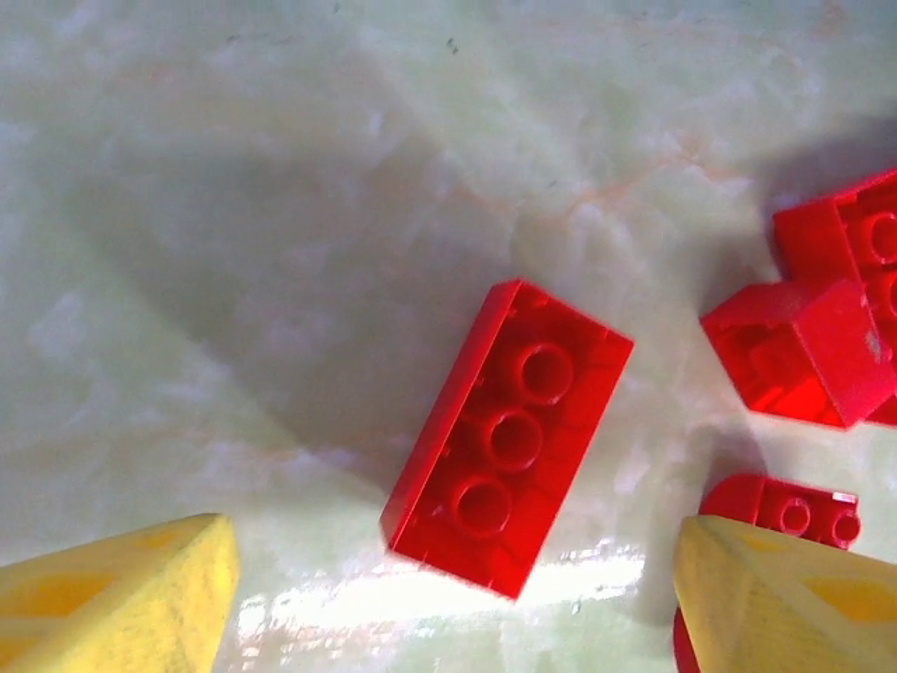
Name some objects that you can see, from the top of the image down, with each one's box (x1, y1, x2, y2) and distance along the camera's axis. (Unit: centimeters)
1. red toy brick: [774, 170, 897, 280], 14.1 cm
2. red toy brick: [381, 280, 634, 599], 12.3 cm
3. red toy brick: [702, 280, 897, 428], 12.5 cm
4. red toy brick: [673, 474, 861, 673], 13.9 cm

